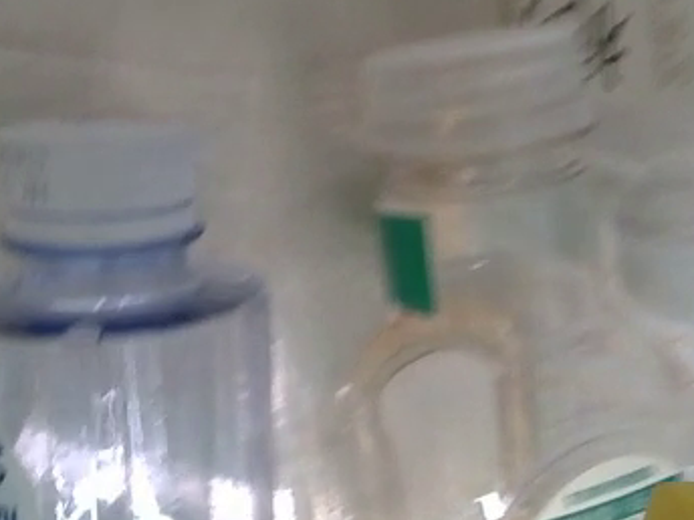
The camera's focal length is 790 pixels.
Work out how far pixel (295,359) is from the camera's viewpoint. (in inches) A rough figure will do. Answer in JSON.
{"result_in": 7}
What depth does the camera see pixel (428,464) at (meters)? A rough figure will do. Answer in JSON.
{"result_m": 0.20}
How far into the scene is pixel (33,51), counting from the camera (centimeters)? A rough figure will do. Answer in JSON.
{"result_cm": 14}
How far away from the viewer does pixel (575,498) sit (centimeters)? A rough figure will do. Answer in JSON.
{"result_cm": 14}
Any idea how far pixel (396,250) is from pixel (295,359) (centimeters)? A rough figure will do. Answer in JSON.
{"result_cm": 4}
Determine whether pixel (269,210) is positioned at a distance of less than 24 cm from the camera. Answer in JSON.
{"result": true}
